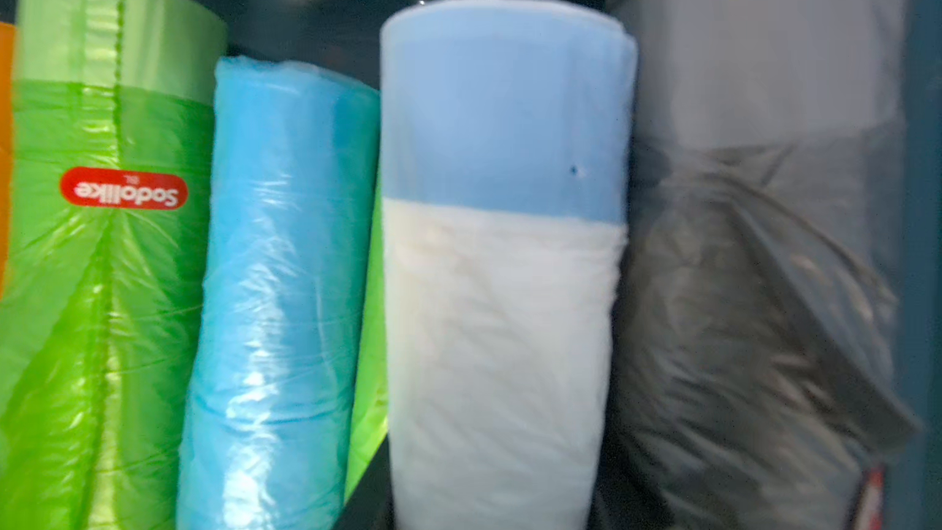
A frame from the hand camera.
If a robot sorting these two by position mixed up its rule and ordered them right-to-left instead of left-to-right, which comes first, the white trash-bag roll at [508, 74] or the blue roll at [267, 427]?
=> the white trash-bag roll
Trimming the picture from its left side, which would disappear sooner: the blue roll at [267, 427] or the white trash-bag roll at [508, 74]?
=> the blue roll
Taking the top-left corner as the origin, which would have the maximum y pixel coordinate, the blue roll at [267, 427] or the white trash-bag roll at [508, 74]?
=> the blue roll
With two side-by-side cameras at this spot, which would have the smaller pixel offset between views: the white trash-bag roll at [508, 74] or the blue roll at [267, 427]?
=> the blue roll
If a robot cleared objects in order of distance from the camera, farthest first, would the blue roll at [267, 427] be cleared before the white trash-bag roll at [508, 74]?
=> yes
